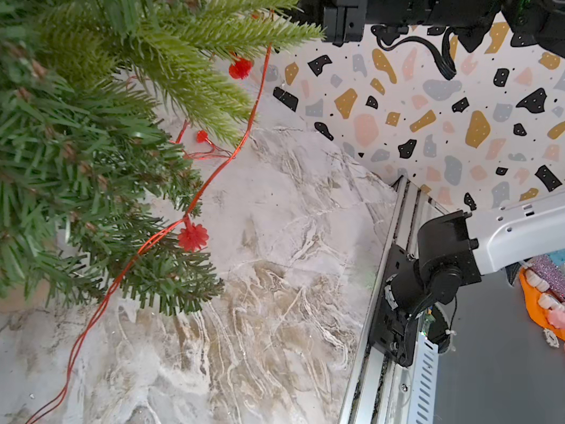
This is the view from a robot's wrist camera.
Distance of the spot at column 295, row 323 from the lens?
17.1 inches
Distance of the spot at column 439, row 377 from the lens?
19.3 inches
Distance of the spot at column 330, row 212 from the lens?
23.4 inches
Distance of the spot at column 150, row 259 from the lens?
8.0 inches
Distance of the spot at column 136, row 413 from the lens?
12.0 inches
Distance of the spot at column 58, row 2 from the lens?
6.2 inches
